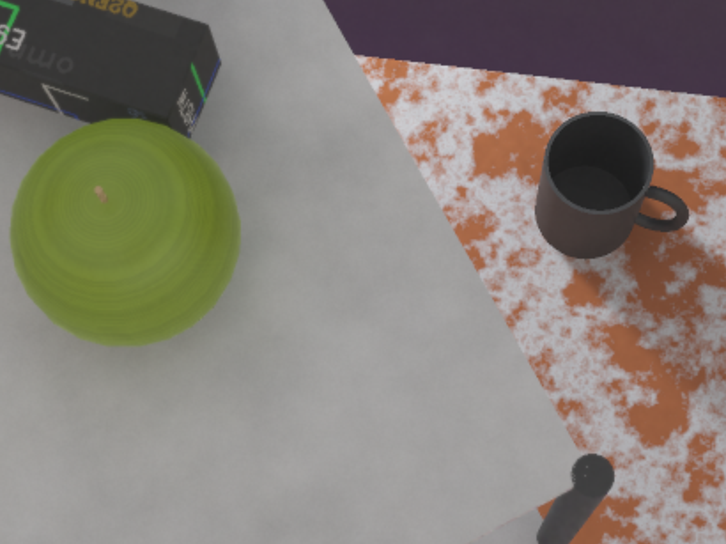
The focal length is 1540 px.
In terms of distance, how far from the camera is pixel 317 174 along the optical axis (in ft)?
1.944

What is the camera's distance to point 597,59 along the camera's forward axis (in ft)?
6.510

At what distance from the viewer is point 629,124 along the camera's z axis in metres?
1.134

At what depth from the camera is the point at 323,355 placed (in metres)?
0.573

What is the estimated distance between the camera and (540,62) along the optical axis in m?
2.020

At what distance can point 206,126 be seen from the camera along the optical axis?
0.600 meters

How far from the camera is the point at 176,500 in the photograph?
1.839 ft

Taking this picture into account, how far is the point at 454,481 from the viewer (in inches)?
21.96
